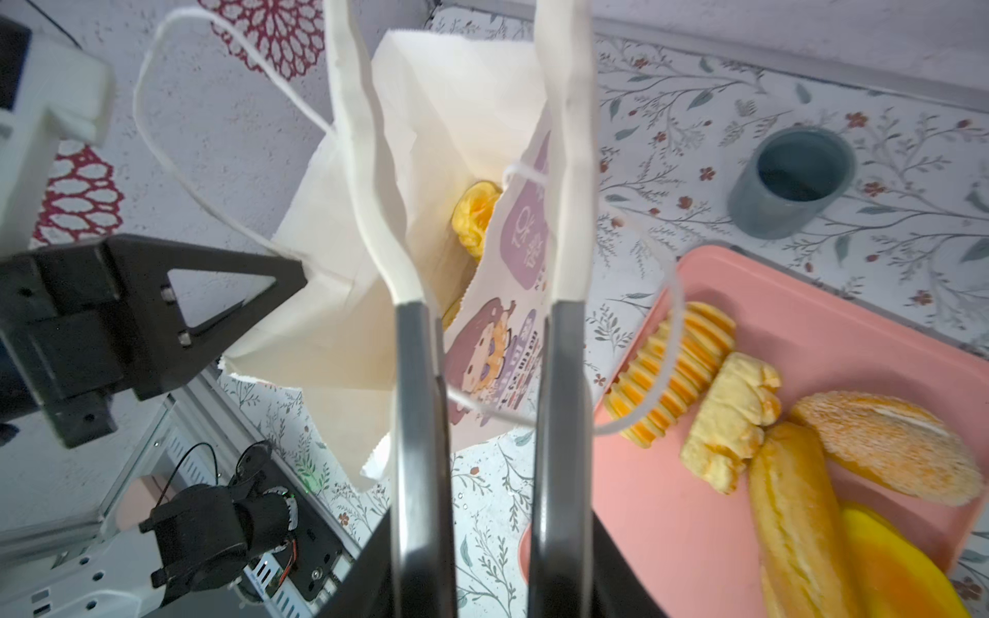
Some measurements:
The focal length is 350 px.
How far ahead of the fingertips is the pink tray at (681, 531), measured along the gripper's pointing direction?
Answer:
13.4 centimeters
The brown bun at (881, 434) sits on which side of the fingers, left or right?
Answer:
right
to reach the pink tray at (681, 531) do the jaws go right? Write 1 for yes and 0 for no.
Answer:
1
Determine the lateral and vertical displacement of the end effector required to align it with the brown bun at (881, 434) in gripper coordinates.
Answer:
right 29.7 centimeters, down 11.4 centimeters
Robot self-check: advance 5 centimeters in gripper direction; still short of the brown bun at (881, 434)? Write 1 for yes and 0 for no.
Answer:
1
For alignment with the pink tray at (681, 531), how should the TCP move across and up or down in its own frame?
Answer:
right 18.1 centimeters, down 23.9 centimeters
